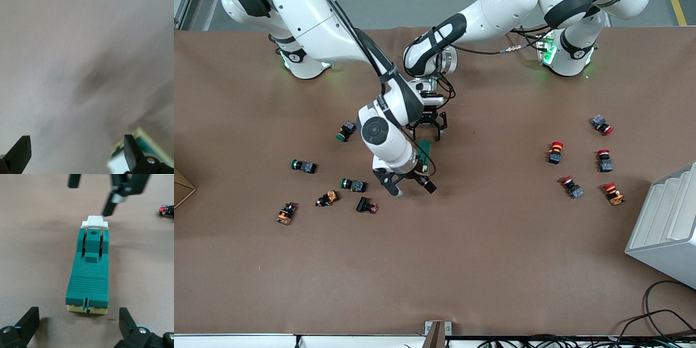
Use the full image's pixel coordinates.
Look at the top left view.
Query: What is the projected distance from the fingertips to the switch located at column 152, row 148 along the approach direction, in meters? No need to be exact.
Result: 0.01 m
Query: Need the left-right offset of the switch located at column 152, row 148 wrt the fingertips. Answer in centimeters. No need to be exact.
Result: right 8 cm
